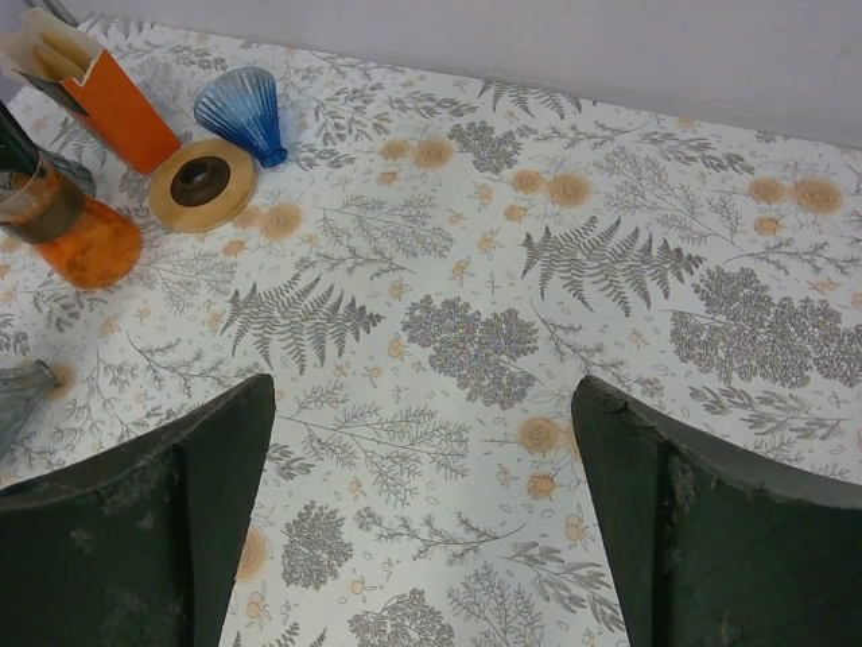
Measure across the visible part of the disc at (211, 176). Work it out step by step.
True size ≈ 11.5 cm
Endpoints: (164, 224), (240, 149)
Size in pixels = √((240 - 164)² + (224 - 149)²) = 107 px
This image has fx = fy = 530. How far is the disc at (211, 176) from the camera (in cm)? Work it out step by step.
Distance = focal length · true size / size in pixels = 530 · 11.5 / 107 = 57.0 cm
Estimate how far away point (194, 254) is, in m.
0.544
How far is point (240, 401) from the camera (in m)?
0.124
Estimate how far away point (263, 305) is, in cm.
50.5
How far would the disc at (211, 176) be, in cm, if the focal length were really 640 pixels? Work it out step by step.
Distance = focal length · true size / size in pixels = 640 · 11.5 / 107 = 68.8 cm
